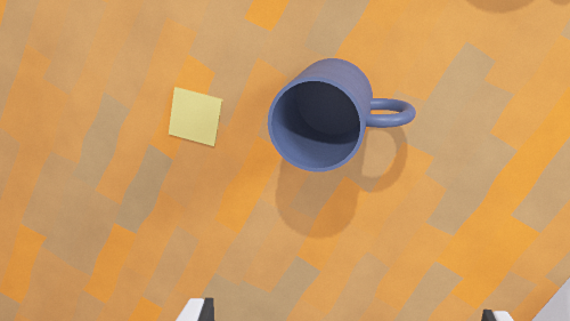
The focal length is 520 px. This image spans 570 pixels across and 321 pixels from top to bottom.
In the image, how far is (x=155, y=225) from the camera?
0.55 meters

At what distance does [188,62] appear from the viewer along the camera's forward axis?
0.48 metres

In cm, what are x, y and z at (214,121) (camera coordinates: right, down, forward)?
(-6.6, -3.7, 49.3)

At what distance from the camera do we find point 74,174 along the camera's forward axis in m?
0.55

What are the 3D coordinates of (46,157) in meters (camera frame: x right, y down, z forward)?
(-0.245, -0.004, 0.551)

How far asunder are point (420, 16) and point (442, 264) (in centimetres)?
23.2

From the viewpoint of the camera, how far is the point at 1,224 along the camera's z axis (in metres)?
0.59

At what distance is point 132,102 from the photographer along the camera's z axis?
20.04 inches

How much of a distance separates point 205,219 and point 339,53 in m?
0.22

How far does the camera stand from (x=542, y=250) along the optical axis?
46.6cm

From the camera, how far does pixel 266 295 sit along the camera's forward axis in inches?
21.53

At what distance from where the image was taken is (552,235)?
459 mm
